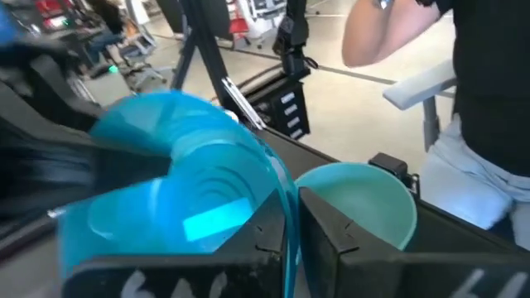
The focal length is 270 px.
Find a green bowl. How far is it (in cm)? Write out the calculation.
Pixel: (356, 186)
Edge pixels: (323, 166), (415, 225)
Size in pixels = √((415 − 323)² + (225 − 166)²) = 109 px
Real size ≈ 13.5 cm
Distance from the camera = focal length × real size ÷ size in pixels = 270 × 13.5 ÷ 109 = 33.4 cm
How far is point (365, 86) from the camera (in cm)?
225.5
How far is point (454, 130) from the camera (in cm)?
64.6
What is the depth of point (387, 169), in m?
0.36
